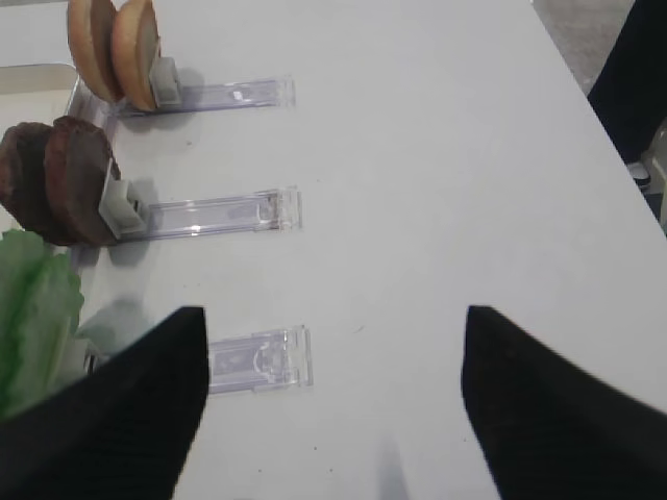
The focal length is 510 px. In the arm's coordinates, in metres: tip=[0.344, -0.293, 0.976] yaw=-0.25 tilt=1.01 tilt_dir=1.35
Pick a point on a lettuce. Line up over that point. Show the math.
Lettuce: at (36, 313)
Spot straight below the gripper: (350, 494)
Offset right in the image ≈ -0.155 m
Offset up in the image ≈ 0.070 m
Image right, in the arm's axes = (cos(yaw), sin(yaw)) = (cos(-0.25), sin(-0.25)) = (0.969, -0.247)
Image up, in the arm's axes = (-sin(yaw), cos(yaw)) = (0.247, 0.969)
Move = offset right · image right + offset up · image up = -0.155 · (0.969, -0.247) + 0.070 · (0.247, 0.969) = (-0.133, 0.106) m
Target = tip + move = (0.344, -0.293) + (-0.133, 0.106) = (0.211, -0.187) m
Length of the move = √((-0.133)² + 0.106²) = 0.170 m
Lined up already (within 0.02 m)? 0.170 ≥ 0.02, so no
